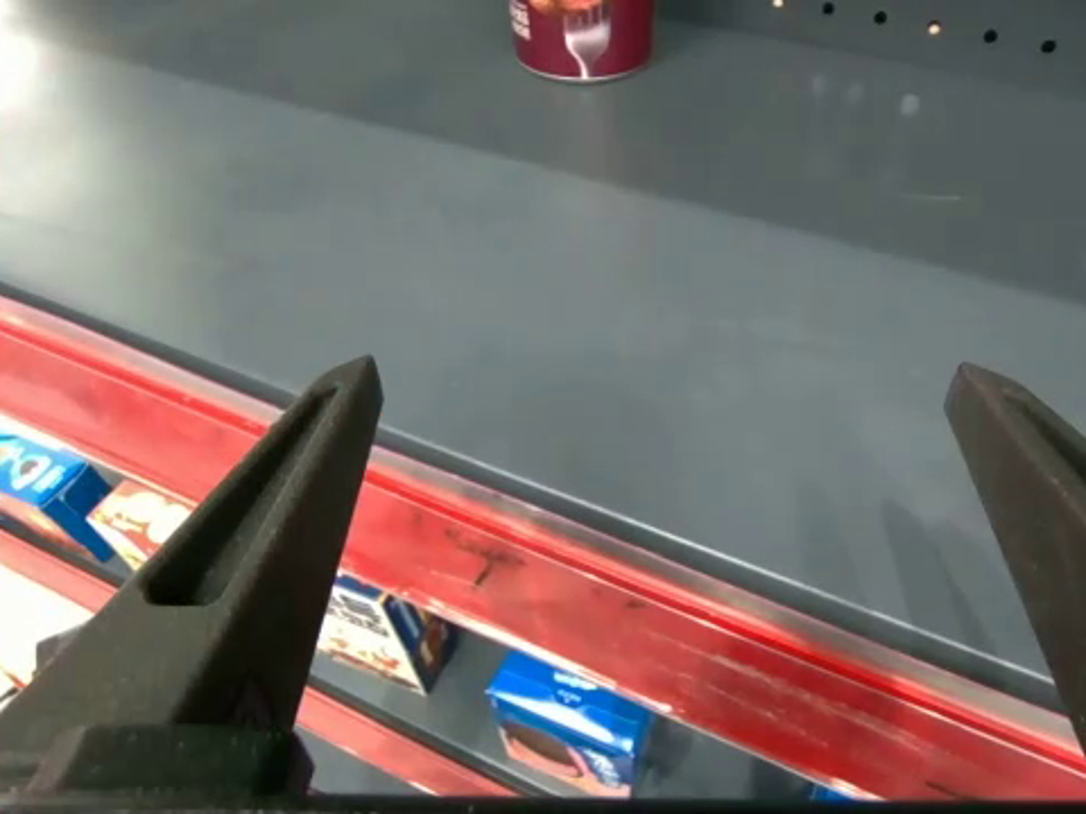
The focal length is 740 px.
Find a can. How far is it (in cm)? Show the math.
Pixel: (582, 37)
Edge pixels: (514, 41), (650, 41)
Size in pixels = 650 - 514 = 136 px
Actual size ~ 6.8 cm
Depth = focal length * actual size / size in pixels = 740 * 6.8 / 136 = 37.0 cm
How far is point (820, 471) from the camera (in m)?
0.21
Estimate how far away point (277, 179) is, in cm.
30.3
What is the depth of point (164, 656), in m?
0.07
